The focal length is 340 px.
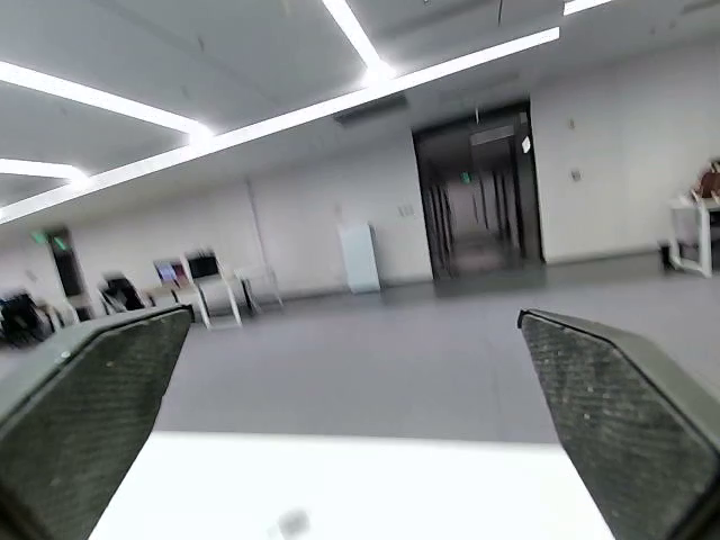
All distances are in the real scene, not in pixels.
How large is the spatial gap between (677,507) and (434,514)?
311 mm

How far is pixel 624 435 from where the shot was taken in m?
0.061

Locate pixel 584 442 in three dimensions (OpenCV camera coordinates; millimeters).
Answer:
(48, 32, 72)

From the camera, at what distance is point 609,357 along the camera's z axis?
6.5cm

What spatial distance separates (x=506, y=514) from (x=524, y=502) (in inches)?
0.87

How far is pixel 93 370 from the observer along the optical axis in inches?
2.38

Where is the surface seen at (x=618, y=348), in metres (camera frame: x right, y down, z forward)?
(0.049, 0.011, 0.064)

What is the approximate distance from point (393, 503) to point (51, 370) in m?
0.346

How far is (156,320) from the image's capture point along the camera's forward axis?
7.9 centimetres

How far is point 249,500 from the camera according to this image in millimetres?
367

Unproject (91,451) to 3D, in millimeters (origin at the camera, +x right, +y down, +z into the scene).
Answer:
(-47, 28, 59)

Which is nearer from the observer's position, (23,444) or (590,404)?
(23,444)

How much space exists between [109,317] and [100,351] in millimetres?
16

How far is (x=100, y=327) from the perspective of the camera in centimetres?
6.5

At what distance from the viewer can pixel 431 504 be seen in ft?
1.057

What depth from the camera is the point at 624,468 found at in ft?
0.200

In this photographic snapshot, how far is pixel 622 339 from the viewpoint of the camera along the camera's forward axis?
0.066 meters

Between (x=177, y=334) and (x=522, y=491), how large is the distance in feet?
1.156
